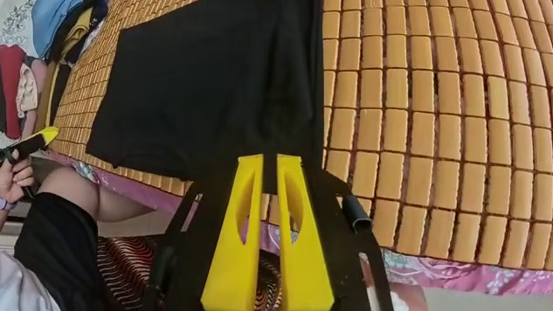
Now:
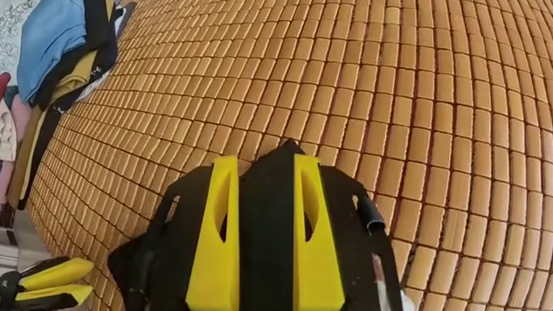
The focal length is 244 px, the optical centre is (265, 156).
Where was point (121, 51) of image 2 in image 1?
[111, 7]
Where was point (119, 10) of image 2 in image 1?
out of view
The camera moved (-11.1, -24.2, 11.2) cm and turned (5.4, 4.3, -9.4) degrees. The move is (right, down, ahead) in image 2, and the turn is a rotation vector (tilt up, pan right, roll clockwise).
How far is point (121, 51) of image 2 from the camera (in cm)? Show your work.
Match in image 1: (111, 7)
Lens distortion: too large to triangulate
Estimated depth ≈ 49.8 cm
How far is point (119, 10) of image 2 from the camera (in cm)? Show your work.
Match in image 1: out of view, so can't triangulate
Estimated depth ≈ 54.2 cm
